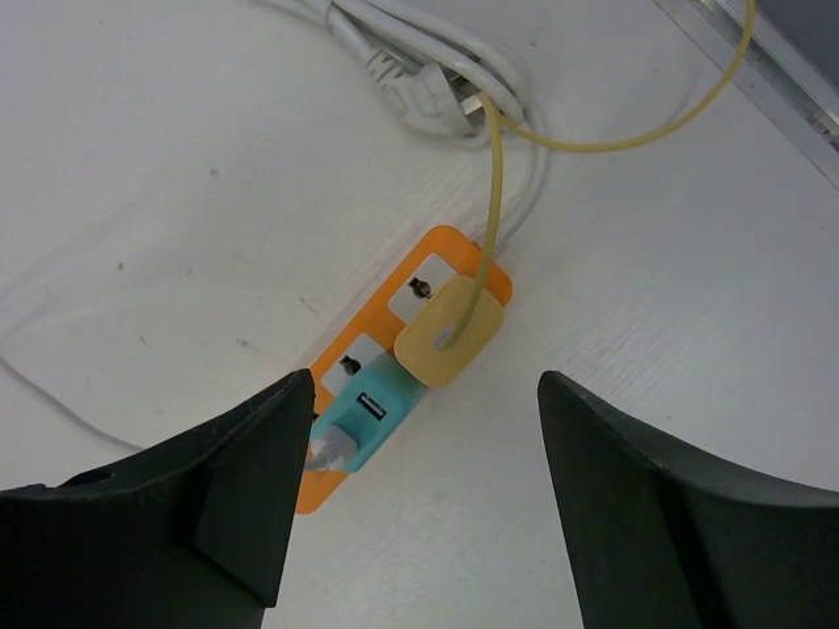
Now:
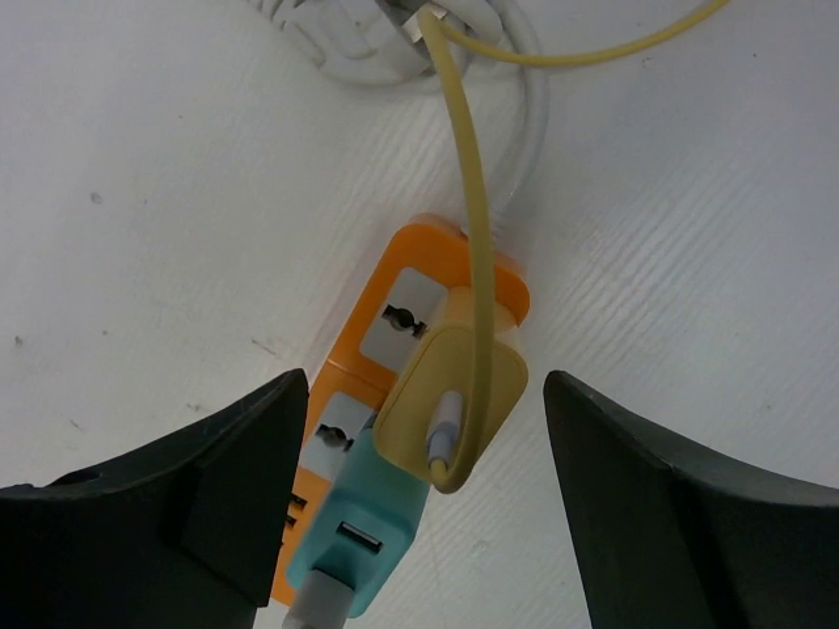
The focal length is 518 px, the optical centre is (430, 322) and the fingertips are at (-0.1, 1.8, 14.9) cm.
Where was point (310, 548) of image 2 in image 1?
[334, 410]
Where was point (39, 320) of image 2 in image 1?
[142, 254]
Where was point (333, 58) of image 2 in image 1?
[412, 113]
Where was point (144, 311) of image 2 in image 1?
[225, 261]
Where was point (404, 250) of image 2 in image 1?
[433, 242]
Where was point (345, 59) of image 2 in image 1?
[420, 115]
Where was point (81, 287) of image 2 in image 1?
[182, 235]
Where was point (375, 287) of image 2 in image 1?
[407, 264]
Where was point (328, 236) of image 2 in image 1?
[376, 231]
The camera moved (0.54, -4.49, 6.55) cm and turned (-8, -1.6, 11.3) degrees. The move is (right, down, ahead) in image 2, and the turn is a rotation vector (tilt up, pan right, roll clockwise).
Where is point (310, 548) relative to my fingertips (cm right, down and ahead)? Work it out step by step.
Same point in image 1: (334, 410)
Lens distortion: small
Without the rotation = (334, 410) rotated by (8, 1.6, -11.3) degrees = (362, 352)
Parallax in y = 352 − 548 = -196 px
Pixels from centre = 352 − 322 = 30 px
Depth = (focal length × move down − pixels from centre × move ahead) ÷ parallax = (518 × (-4.49) − 30 × 6.55) ÷ (-196) = (-2325.82 − 196.5) ÷ (-196) = -2522.32 ÷ (-196) = 12.9 cm
Right of the camera = (x − centre x) × depth ÷ focal length = (310 − 430) × 12.9 ÷ 518 = -3.0 cm
Down from the camera = (y − centre y) × depth ÷ focal length = (548 − 322) × 12.9 ÷ 518 = 5.6 cm
Offset = (right, down, depth) − fingertips = (-3.0, 5.6, 12.9) − (-0.1, 1.8, 14.9) = (-2.9, 3.8, -2.0) cm
Between the fingers? maybe
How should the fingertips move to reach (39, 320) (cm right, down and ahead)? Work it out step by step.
Same point in image 1: (142, 254)
Lens distortion: small
Without the rotation = (142, 254) rotated by (8, 1.6, -11.3) degrees = (140, 238)
Parallax in x = 140 − 39 = 101 px
Pixels from centre = 140 − 430 = -290 px
Depth = (focal length × move right − pixels from centre × move ahead) ÷ parallax = (518 × 0.54 − (-290) × 6.55) ÷ 101 = (279.72 − (-1899.5)) ÷ 101 = 2179.22 ÷ 101 = 21.6 cm
Right of the camera ≈ -16.5 cm
Down from the camera ≈ -0.1 cm
Offset = (right, down, depth) − fingertips = (-16.5, -0.1, 21.6) − (-0.1, 1.8, 14.9) = (-16.4, -1.9, 6.7) cm
Between the fingers? no
